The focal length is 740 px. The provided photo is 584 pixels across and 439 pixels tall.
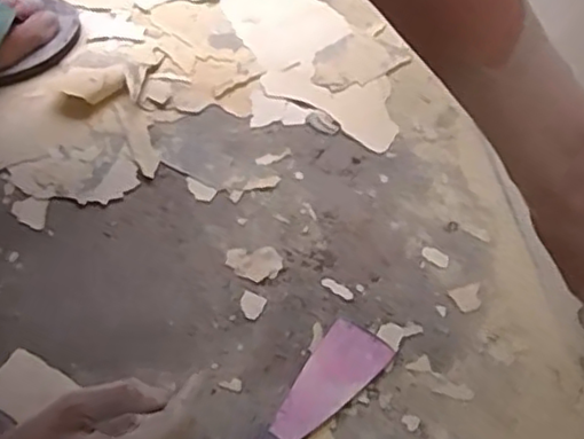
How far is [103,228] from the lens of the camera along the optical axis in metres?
0.601

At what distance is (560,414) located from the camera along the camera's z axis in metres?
0.523

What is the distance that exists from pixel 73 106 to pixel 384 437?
39.6 cm

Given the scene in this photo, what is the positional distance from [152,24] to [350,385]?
1.328 feet

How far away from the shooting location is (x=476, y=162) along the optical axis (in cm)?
64.5

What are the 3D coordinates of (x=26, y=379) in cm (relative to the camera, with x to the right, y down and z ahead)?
(-19.2, 11.6, 52.6)

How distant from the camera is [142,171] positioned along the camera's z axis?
62.7 cm

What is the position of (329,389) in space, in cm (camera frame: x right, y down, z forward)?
(2.6, 12.1, 52.6)

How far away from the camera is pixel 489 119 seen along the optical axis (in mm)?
362

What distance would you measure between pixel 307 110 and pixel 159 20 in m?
0.181

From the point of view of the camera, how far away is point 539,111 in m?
0.351

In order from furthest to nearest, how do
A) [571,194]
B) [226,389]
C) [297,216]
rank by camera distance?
[297,216]
[226,389]
[571,194]

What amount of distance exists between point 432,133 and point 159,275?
0.885 feet

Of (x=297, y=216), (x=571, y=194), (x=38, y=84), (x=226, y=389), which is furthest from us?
(x=38, y=84)

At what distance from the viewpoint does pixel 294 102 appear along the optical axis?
67.7 cm

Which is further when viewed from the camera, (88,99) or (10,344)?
(88,99)

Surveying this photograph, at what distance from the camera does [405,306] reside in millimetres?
569

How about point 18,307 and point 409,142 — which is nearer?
point 18,307

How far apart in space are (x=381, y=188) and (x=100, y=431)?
317mm

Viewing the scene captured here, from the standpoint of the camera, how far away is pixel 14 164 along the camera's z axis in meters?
0.637

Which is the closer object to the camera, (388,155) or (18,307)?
(18,307)

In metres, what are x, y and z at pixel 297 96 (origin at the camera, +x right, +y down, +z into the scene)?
(0.004, -0.111, 0.681)

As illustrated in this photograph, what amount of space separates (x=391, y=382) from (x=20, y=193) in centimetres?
34.3
